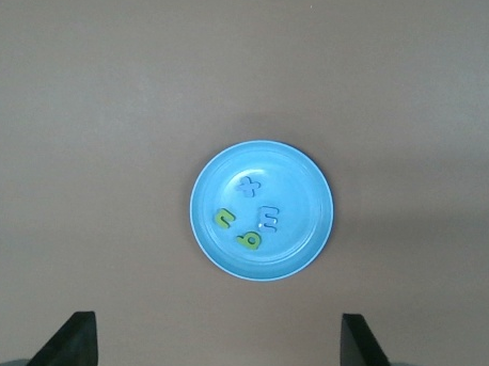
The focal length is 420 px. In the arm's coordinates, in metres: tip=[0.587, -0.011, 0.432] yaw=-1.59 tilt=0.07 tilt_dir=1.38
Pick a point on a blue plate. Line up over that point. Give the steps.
Blue plate: at (261, 212)
Where the gripper would land: (257, 200)
Gap right in the image ≈ 0.004 m
Gap up in the image ≈ -0.018 m
Image right, in the arm's axes = (cos(yaw), sin(yaw)) = (cos(-1.59), sin(-1.59)) = (-0.019, -1.000)
Image up, in the arm's axes = (-sin(yaw), cos(yaw)) = (1.000, -0.019)
Move = gap right × image right + gap up × image up = 0.004 × (-0.019, -1.000) + (-0.018) × (1.000, -0.019) = (-0.018, -0.004) m
Goal = tip + move = (0.587, -0.011) + (-0.018, -0.004) = (0.569, -0.015) m
Length of the move = √((-0.018)² + (-0.004)²) = 0.018 m
Lined up to begin with (within 0.02 m)? 0.018 < 0.02, so yes
